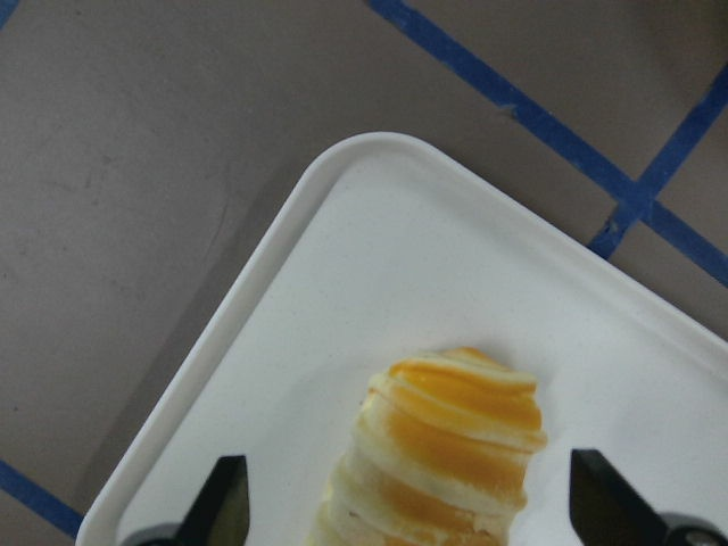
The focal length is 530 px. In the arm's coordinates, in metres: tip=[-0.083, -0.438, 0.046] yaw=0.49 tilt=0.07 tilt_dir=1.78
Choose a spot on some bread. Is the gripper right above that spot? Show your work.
Bread: at (430, 471)
Going straight down, the gripper lands at: (403, 455)
Error right in the picture ≈ 0.008 m
Error up in the picture ≈ -0.004 m
Picture right, in the arm's axes = (cos(yaw), sin(yaw)) = (cos(0.49), sin(0.49)) = (0.882, 0.471)
Picture up, in the arm's axes = (-sin(yaw), cos(yaw)) = (-0.471, 0.882)
Move = error right · picture right + error up · picture up = 0.008 · (0.882, 0.471) + (-0.004) · (-0.471, 0.882) = (0.009, 0.000) m
Target = tip + move = (-0.083, -0.438) + (0.009, 0.000) = (-0.074, -0.438) m
Length of the move = √(0.009² + 0.000²) = 0.009 m
Lined up (within 0.02 m)? 0.009 < 0.02, so yes
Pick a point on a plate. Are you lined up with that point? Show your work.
Plate: at (393, 255)
Going straight down, the gripper lands at: (403, 455)
Error right in the picture ≈ -0.001 m
Error up in the picture ≈ 0.065 m
Picture right, in the arm's axes = (cos(yaw), sin(yaw)) = (cos(0.49), sin(0.49)) = (0.882, 0.471)
Picture up, in the arm's axes = (-sin(yaw), cos(yaw)) = (-0.471, 0.882)
Move = error right · picture right + error up · picture up = -0.001 · (0.882, 0.471) + 0.065 · (-0.471, 0.882) = (-0.031, 0.057) m
Target = tip + move = (-0.083, -0.438) + (-0.031, 0.057) = (-0.114, -0.381) m
Length of the move = √((-0.031)² + 0.057²) = 0.065 m
Lined up (within 0.02 m)? 0.065 ≥ 0.02, so no
